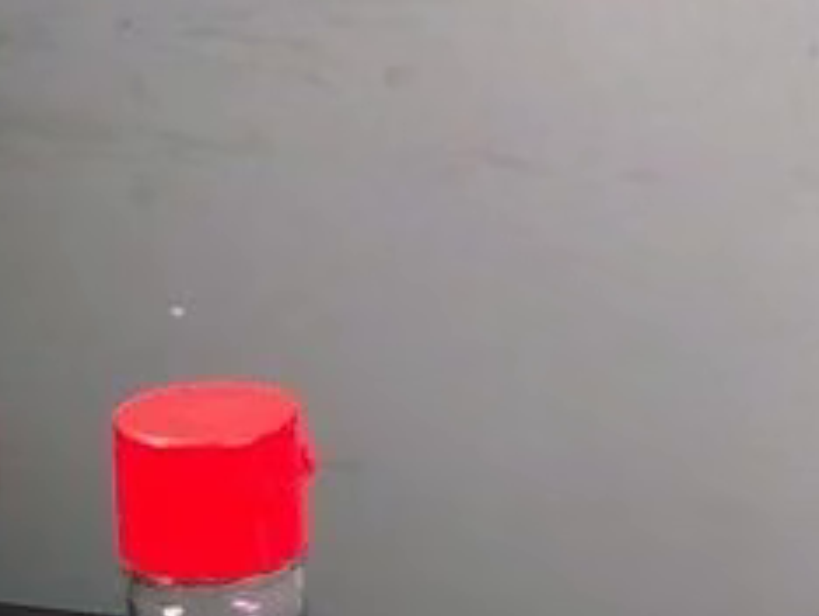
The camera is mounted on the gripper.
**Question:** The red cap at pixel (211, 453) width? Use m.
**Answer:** 0.03 m

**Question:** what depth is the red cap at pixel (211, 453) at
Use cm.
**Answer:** 20 cm

